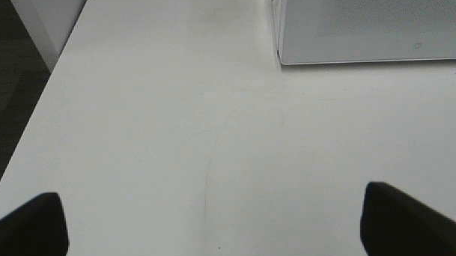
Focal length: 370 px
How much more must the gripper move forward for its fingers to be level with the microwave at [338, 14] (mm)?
About 379 mm.
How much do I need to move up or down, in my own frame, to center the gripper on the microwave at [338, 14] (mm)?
Should be 42 mm up.
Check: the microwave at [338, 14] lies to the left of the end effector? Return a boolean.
false
